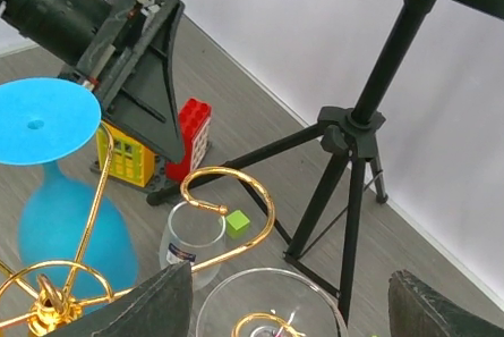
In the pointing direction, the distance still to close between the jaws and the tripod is 10.4 inches.
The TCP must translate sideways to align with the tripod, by 1.8 inches to the right.
